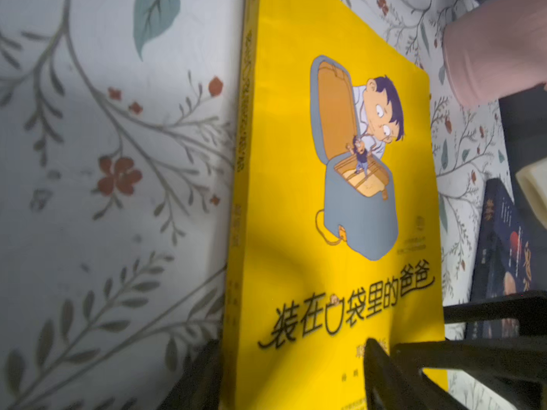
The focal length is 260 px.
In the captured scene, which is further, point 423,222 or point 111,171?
point 423,222

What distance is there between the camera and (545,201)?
0.108 m

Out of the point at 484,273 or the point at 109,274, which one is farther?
the point at 484,273

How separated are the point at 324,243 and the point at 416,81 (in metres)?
0.146

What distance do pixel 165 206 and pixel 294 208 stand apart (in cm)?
4.8

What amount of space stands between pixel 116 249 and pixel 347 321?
95 mm

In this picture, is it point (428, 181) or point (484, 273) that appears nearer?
point (428, 181)

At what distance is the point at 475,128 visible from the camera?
295 mm

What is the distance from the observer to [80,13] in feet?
0.278

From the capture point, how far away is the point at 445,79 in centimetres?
25.5

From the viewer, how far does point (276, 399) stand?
0.092 m

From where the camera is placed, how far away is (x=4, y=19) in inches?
2.95

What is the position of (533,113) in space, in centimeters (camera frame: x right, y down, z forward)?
(38.9, -12.8, 36.0)

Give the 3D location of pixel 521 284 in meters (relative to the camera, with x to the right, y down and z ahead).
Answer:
(0.300, 0.090, 0.292)

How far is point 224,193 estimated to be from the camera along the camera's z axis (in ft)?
0.350

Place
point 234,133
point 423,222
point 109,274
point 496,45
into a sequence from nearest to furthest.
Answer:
1. point 109,274
2. point 234,133
3. point 423,222
4. point 496,45

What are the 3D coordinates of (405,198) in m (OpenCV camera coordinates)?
(0.081, -0.004, 0.153)

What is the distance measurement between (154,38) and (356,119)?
9.7 centimetres

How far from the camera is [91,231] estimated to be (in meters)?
0.081

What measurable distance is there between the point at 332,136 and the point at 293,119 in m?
0.024

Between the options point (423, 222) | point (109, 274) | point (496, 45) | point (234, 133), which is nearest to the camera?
point (109, 274)

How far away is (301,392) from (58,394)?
0.246 ft

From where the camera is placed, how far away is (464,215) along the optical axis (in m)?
0.253
